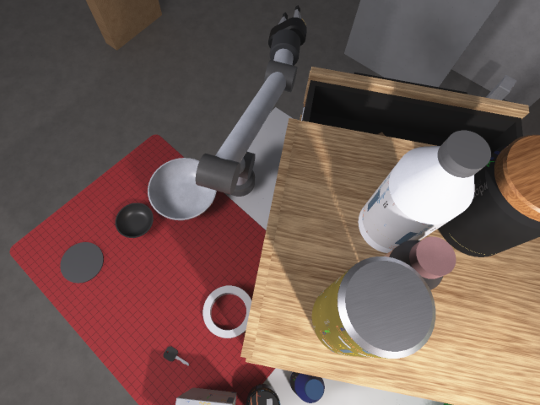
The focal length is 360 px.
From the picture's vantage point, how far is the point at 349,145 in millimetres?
424

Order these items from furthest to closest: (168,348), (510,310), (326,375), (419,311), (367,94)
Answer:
(168,348) > (367,94) > (510,310) > (326,375) > (419,311)

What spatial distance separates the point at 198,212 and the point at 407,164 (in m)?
0.625

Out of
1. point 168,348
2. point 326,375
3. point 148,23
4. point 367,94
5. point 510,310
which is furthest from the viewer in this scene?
point 148,23

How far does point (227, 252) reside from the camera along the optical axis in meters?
0.824

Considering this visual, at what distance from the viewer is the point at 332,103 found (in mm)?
514

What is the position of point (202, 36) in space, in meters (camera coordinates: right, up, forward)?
(-0.430, 1.064, 2.311)

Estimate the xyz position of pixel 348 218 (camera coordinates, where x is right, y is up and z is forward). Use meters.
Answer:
(0.085, -0.018, 0.389)

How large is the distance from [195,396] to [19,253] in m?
0.520

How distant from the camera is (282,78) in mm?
798

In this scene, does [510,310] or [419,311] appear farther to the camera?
[510,310]

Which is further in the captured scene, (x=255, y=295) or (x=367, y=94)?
(x=367, y=94)

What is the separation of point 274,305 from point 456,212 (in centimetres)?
18.3

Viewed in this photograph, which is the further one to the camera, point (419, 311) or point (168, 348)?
point (168, 348)

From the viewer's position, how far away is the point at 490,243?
335 millimetres

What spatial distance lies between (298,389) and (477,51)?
224.2cm

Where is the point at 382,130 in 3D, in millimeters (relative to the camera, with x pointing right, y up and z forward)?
(167, 107, 535)

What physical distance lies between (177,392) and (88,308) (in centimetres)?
25.9

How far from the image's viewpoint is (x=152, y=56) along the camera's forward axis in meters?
2.233

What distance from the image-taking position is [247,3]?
8.004ft

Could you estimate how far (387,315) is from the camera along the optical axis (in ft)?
0.768

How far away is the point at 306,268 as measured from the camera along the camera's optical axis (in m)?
0.367

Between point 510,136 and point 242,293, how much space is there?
55.4cm
